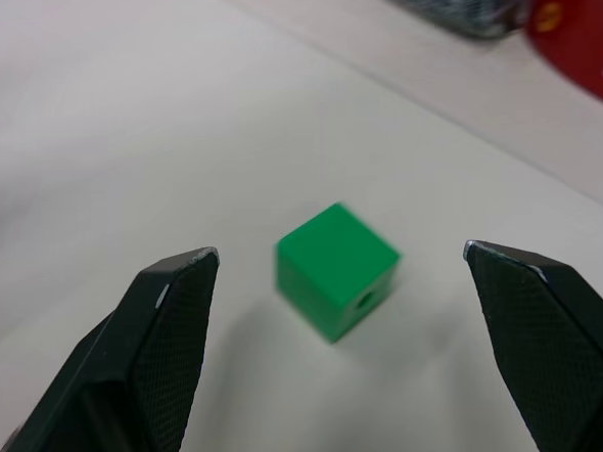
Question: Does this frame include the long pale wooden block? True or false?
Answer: False.

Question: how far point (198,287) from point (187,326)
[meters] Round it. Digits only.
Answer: 0.01

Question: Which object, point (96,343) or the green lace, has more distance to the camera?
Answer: No green lace in view.

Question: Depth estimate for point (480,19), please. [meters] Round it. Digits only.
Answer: 0.29

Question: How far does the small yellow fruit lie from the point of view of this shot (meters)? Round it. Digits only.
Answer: Not in frame.

